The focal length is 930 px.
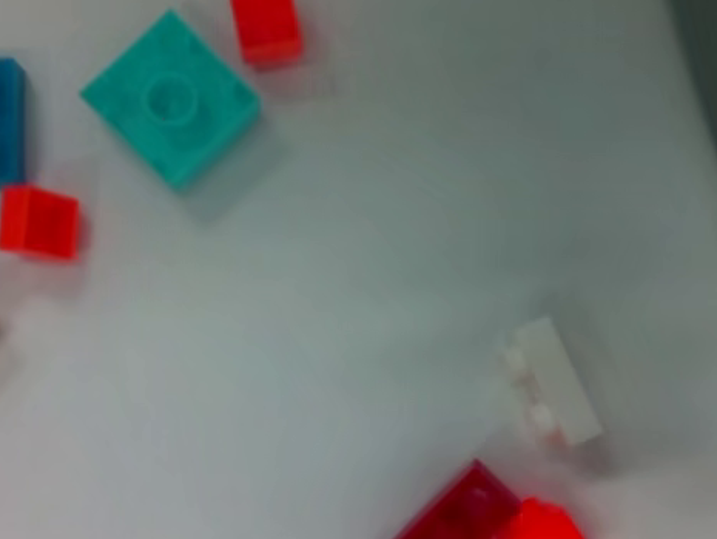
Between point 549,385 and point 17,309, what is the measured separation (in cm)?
13.3

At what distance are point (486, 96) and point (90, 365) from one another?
0.406 feet

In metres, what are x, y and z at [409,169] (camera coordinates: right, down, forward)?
(0.013, -0.026, 0.246)

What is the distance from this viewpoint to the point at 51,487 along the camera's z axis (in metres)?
0.230

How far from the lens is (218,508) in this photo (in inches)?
9.08

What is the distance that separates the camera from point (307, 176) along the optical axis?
0.244 meters

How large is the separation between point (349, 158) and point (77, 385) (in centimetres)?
9.0

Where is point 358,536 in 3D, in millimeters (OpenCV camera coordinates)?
(0, 67, 231)

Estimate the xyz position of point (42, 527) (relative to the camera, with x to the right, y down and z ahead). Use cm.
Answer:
(-7.7, 6.3, 22.8)

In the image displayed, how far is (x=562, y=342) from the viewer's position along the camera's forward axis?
0.789ft

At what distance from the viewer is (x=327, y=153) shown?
0.245m

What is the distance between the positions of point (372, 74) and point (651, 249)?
0.284 feet

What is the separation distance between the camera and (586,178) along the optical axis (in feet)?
0.811

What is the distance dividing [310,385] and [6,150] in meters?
0.095

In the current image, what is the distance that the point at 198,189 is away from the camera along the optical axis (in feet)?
0.796

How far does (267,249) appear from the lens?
0.241 meters

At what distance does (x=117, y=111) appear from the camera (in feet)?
0.775
